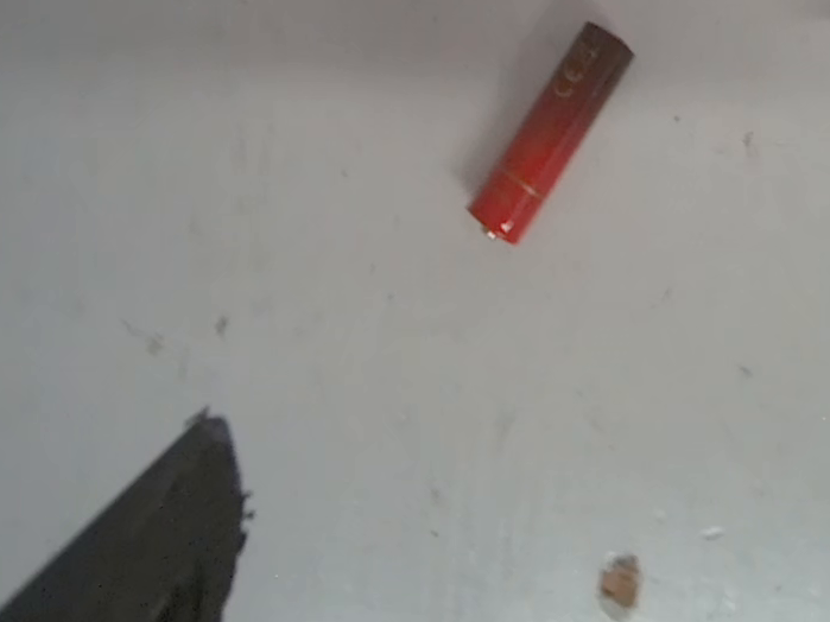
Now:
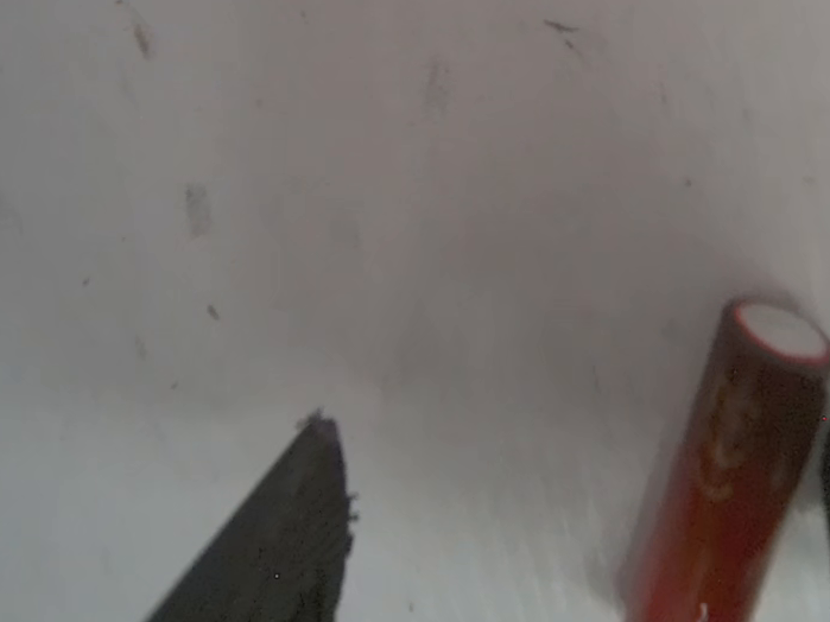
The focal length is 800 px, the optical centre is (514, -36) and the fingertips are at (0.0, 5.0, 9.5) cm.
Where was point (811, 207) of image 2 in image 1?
out of view
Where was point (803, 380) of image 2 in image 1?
[621, 47]
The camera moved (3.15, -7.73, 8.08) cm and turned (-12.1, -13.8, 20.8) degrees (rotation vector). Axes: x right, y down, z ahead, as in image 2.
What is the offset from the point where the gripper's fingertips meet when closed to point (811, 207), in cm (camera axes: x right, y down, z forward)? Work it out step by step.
Same point in image 1: out of view, so can't triangulate
Depth ~ 9.6 cm
Right of the camera ~ 3.5 cm
Down from the camera ~ 2.7 cm
Offset = (right, down, depth) - fingertips = (3.5, 2.7, 9.6) - (0.0, 5.0, 9.5) = (3.5, -2.3, 0.1) cm
Between the fingers? no
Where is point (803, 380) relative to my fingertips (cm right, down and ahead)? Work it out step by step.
Same point in image 1: (621, 47)
Lens distortion: small
Without the rotation = (621, 47) rotated by (12.1, 13.8, -20.8) degrees = (818, -203)
Disparity in y = -203 - 380 = -583 px
Pixels from centre = -203 - (-36) = -167 px
Depth = (focal length * move down - pixels from centre * move ahead) / disparity = (800 * (-7.73) - (-167) * 8.08) / (-583) = (-6184 - (-1349.36)) / (-583) = -4834.64 / (-583) = 8.3 cm
Right of the camera ~ 3.0 cm
Down from the camera ~ 4.0 cm
Offset = (right, down, depth) - fingertips = (3.0, 4.0, 8.3) - (0.0, 5.0, 9.5) = (3.0, -1.0, -1.2) cm
Between the fingers? maybe
